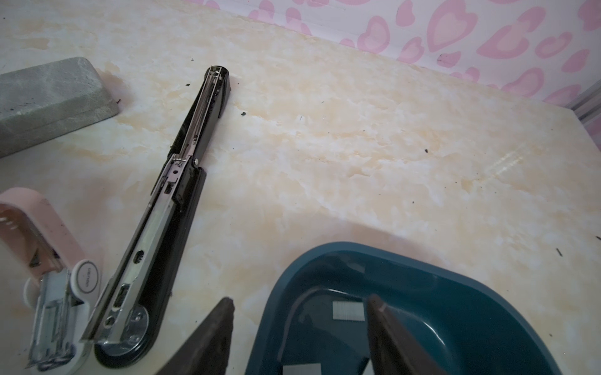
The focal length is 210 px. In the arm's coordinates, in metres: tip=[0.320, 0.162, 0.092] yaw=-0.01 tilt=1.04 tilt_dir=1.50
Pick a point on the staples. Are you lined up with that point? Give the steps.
Staples: at (347, 310)
Going straight down, the gripper lands at: (286, 317)
Error right in the image ≈ 0.051 m
Error up in the image ≈ 0.006 m
Image right, in the arm's axes = (cos(yaw), sin(yaw)) = (cos(-0.01), sin(-0.01)) = (1.000, -0.010)
Image up, in the arm's axes = (-sin(yaw), cos(yaw)) = (0.010, 1.000)
Move = error right × image right + error up × image up = 0.051 × (1.000, -0.010) + 0.006 × (0.010, 1.000) = (0.051, 0.005) m
Target = tip + move = (0.320, 0.162) + (0.051, 0.005) = (0.371, 0.167) m
Distance to move = √(0.051² + 0.005²) = 0.051 m
Lined up (within 0.02 m)? 0.051 ≥ 0.02, so no
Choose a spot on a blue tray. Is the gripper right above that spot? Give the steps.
Blue tray: at (420, 266)
Going straight down, the gripper lands at: (286, 317)
Error right in the image ≈ 0.081 m
Error up in the image ≈ 0.024 m
Image right, in the arm's axes = (cos(yaw), sin(yaw)) = (cos(-0.01), sin(-0.01)) = (1.000, -0.010)
Image up, in the arm's axes = (-sin(yaw), cos(yaw)) = (0.010, 1.000)
Move = error right × image right + error up × image up = 0.081 × (1.000, -0.010) + 0.024 × (0.010, 1.000) = (0.081, 0.023) m
Target = tip + move = (0.320, 0.162) + (0.081, 0.023) = (0.401, 0.185) m
Distance to move = √(0.081² + 0.023²) = 0.084 m
Lined up (within 0.02 m)? 0.084 ≥ 0.02, so no
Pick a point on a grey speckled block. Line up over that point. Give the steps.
Grey speckled block: at (48, 97)
Going straight down, the gripper lands at: (286, 317)
Error right in the image ≈ -0.234 m
Error up in the image ≈ 0.170 m
Image right, in the arm's axes = (cos(yaw), sin(yaw)) = (cos(-0.01), sin(-0.01)) = (1.000, -0.010)
Image up, in the arm's axes = (-sin(yaw), cos(yaw)) = (0.010, 1.000)
Move = error right × image right + error up × image up = -0.234 × (1.000, -0.010) + 0.170 × (0.010, 1.000) = (-0.232, 0.172) m
Target = tip + move = (0.320, 0.162) + (-0.232, 0.172) = (0.088, 0.334) m
Distance to move = √((-0.232)² + 0.172²) = 0.289 m
Lined up already (within 0.02 m)? 0.289 ≥ 0.02, so no
